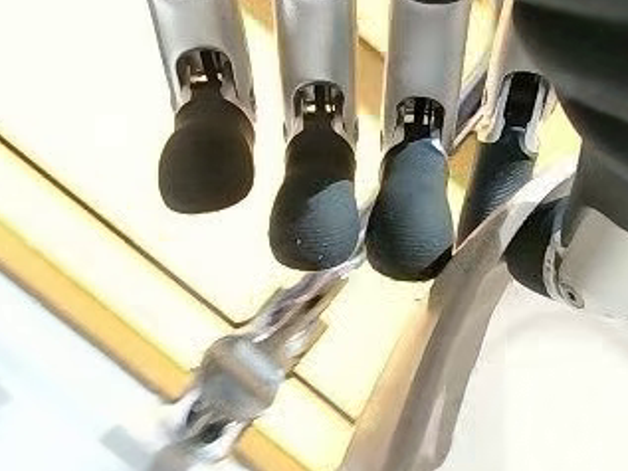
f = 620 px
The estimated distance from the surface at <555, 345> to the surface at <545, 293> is 0.074 m.
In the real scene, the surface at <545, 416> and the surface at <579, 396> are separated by 0.011 m, point to point.
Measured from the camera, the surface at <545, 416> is 0.167 m away.
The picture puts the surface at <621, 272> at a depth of 0.086 m.
